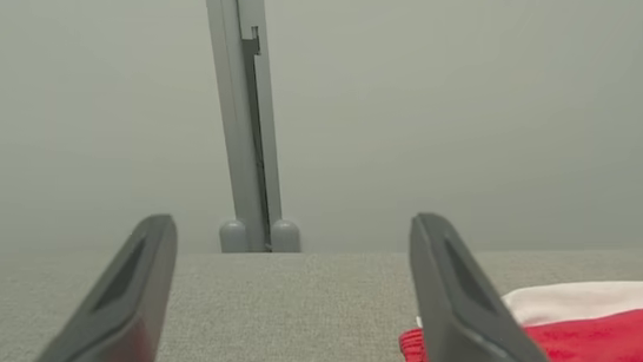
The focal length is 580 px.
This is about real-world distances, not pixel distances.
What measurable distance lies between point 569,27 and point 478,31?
10.0 cm

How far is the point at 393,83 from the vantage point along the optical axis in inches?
28.31

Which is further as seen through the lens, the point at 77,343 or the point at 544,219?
the point at 544,219

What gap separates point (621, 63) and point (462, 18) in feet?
0.63

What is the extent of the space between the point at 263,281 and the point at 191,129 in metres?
0.38

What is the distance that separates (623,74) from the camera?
2.280 feet

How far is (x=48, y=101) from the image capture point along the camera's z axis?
2.469 ft

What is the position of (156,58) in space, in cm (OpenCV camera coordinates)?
(-21.1, -15.6, 72.3)

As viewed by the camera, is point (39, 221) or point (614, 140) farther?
point (39, 221)

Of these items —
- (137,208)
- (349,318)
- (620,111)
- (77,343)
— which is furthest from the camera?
(137,208)

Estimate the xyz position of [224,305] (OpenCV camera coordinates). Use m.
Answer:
(-0.067, 0.086, 0.396)

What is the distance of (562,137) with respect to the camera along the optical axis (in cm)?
73.0

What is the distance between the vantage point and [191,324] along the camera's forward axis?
14.69 inches

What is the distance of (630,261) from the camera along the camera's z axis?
0.46 meters

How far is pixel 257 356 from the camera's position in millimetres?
340

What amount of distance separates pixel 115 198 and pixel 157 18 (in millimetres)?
264

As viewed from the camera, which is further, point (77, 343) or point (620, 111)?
point (620, 111)

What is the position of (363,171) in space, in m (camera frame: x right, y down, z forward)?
(0.054, -0.013, 0.769)

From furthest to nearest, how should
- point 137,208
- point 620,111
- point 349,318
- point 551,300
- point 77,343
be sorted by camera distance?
point 137,208, point 620,111, point 349,318, point 551,300, point 77,343

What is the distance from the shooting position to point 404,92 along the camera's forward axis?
0.72 metres

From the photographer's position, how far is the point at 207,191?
79.4 centimetres

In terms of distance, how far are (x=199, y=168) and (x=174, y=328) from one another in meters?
0.43

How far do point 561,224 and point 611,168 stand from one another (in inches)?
3.71
